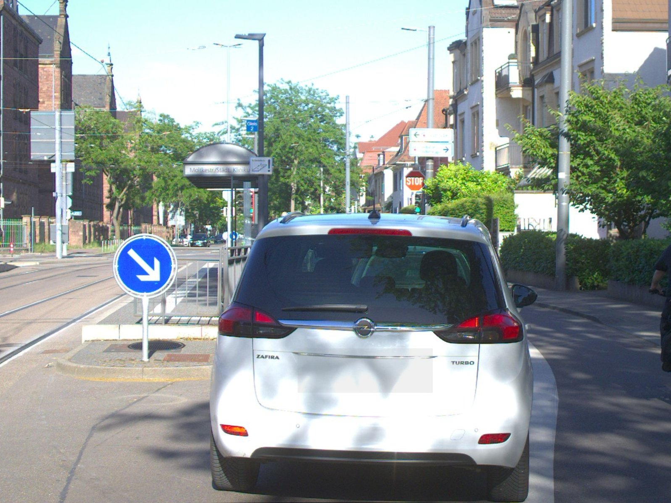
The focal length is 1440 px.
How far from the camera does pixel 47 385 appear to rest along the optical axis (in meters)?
14.4

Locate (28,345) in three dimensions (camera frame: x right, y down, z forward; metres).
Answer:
(-4.00, 1.21, 18.69)

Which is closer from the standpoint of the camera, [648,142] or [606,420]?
[606,420]

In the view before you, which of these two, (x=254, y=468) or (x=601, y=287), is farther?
(x=601, y=287)

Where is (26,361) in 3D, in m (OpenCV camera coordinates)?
(-3.53, 1.26, 16.41)

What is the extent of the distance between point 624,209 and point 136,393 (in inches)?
1010

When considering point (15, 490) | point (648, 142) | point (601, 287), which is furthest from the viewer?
point (601, 287)

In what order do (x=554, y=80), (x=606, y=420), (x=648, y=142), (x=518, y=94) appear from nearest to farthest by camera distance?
(x=606, y=420)
(x=648, y=142)
(x=554, y=80)
(x=518, y=94)

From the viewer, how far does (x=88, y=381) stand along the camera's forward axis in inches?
565

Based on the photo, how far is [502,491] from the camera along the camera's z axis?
313 inches

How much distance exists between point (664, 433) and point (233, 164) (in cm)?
2083

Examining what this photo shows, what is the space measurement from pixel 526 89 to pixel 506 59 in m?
3.62

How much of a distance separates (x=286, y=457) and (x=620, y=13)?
144ft

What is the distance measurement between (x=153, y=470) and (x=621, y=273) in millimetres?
26192

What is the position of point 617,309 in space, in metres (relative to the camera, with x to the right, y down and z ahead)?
(5.32, 1.08, 27.11)

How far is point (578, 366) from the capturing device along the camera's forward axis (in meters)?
16.7

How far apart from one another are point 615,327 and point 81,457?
15.3 meters

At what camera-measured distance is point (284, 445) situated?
24.6ft

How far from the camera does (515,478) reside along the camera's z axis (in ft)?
25.8

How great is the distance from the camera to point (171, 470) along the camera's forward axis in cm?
927

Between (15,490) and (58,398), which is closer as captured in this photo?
(15,490)

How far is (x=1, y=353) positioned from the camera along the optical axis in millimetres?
17673

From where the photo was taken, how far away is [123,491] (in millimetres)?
8408
